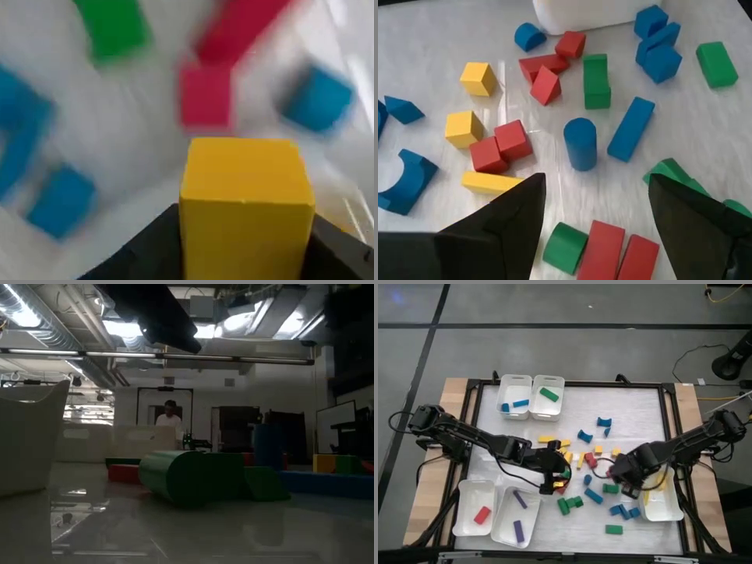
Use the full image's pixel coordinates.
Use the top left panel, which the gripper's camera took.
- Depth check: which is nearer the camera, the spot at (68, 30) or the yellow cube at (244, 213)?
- the yellow cube at (244, 213)
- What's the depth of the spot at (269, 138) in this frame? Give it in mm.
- 220 mm
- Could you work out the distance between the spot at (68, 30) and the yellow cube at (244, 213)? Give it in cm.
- 16.3 cm
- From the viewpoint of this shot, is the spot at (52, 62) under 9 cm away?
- no
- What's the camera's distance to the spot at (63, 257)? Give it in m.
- 0.265 m
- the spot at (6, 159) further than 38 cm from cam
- no
